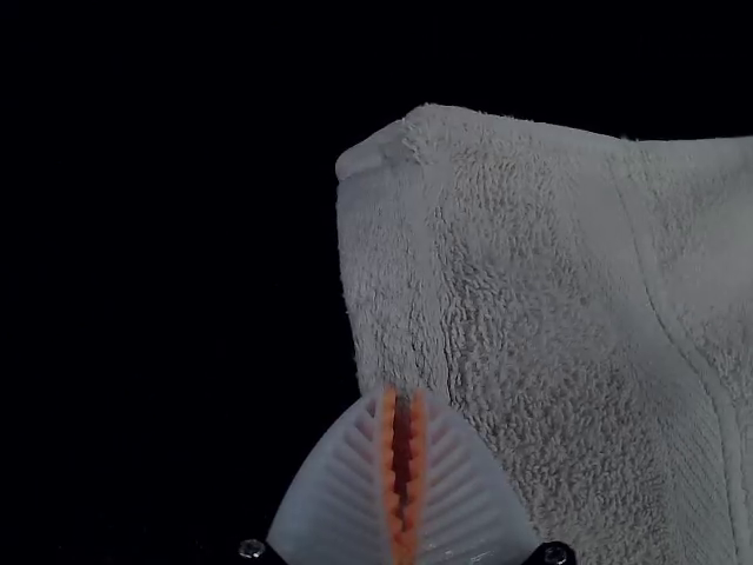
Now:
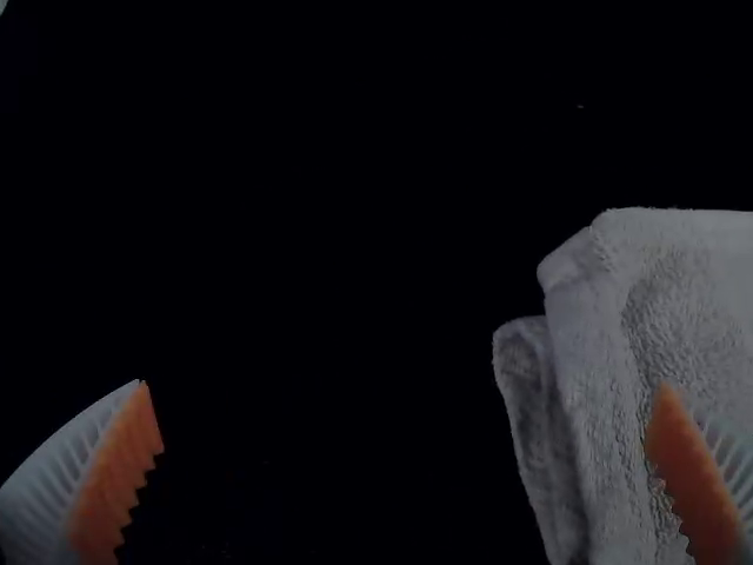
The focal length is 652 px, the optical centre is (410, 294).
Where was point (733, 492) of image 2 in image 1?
on the gripper
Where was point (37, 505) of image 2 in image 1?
on the gripper
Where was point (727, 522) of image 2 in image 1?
on the gripper
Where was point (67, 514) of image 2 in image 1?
on the gripper
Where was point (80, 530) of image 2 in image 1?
on the gripper
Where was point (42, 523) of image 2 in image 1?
on the gripper
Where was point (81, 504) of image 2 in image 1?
on the gripper
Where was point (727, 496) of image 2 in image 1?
on the gripper
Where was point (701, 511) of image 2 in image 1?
on the gripper
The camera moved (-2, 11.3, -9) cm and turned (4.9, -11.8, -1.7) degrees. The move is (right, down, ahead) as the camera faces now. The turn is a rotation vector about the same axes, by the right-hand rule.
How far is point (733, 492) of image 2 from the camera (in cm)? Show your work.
Match in image 1: it moves with the camera, so can't triangulate
Depth: about 7.3 cm
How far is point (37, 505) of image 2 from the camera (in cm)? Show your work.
Match in image 1: it moves with the camera, so can't triangulate
Depth: about 6.8 cm
